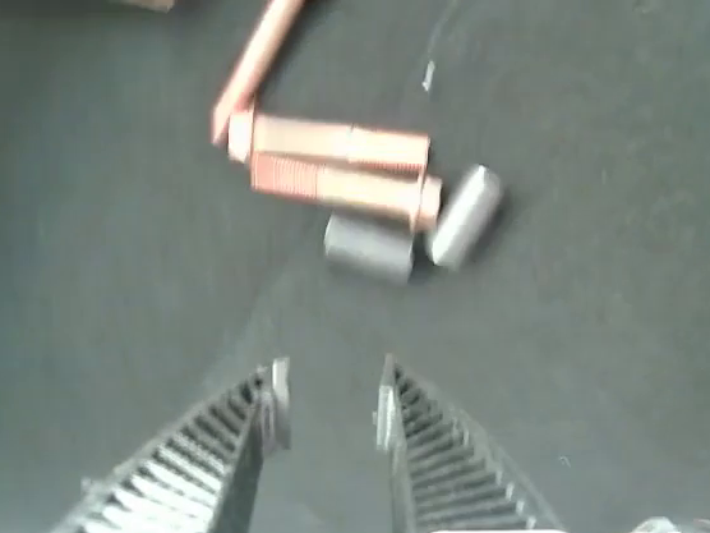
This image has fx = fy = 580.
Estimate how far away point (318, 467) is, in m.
0.27
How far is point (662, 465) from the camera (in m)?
0.25
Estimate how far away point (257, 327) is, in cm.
25.1
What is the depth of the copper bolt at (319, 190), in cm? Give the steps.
Physical size ≈ 7.2 cm
Opposite edges: (252, 181), (438, 206)
Size in pixels = sqrt((438 - 252)^2 + (206 - 181)^2) = 188 px
Depth = focal length * physical size / size in pixels = 580 * 7.2 / 188 = 22.2 cm
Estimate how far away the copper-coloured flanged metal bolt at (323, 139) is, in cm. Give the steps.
Physical size ≈ 7.3 cm
Opposite edges: (230, 133), (428, 146)
Size in pixels = sqrt((428 - 230)^2 + (146 - 133)^2) = 198 px
Depth = focal length * physical size / size in pixels = 580 * 7.3 / 198 = 21.4 cm
